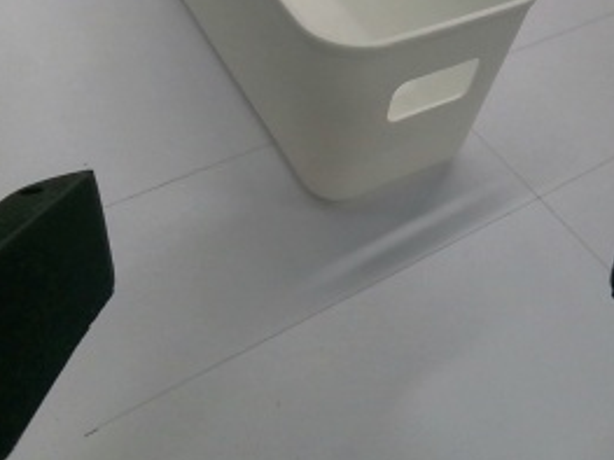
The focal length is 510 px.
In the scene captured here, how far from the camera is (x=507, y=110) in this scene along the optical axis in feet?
0.907

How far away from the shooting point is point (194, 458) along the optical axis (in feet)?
0.577

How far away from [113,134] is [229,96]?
63 millimetres

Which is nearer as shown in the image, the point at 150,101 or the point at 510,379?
the point at 510,379

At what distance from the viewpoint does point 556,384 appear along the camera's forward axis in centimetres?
19.2

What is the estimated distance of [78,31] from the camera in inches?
12.05

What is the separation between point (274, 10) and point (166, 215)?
0.104m

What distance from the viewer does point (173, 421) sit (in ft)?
0.599

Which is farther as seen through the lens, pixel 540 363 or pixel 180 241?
pixel 180 241

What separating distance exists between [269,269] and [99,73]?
0.521ft

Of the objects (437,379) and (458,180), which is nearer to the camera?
(437,379)

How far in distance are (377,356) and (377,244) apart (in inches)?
2.06

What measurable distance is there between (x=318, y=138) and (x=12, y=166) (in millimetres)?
152

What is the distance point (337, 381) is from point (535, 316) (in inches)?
3.49

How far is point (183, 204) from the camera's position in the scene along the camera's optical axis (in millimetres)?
237

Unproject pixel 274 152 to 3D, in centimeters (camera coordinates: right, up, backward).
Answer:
(-1.6, 3.9, -25.6)

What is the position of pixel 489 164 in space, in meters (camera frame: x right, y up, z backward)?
(0.093, 0.033, -0.254)

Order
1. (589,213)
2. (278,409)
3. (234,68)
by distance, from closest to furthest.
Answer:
(278,409) < (589,213) < (234,68)

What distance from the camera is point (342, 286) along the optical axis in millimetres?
214

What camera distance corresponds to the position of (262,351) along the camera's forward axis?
0.198m

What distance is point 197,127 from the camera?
264mm

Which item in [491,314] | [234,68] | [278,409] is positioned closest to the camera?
[278,409]

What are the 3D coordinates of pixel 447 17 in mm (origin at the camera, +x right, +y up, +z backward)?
(67, 101, -237)
